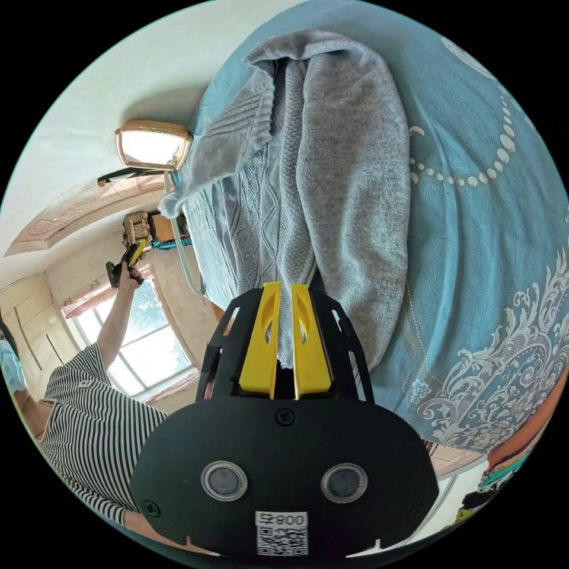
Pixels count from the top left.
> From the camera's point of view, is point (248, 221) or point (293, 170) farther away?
Point (248, 221)
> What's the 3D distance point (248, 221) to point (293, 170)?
Approximately 28.5 cm
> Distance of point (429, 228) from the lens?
Approximately 19.3 cm
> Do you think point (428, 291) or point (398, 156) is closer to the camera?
Point (398, 156)
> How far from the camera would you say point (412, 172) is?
Approximately 17.7 cm
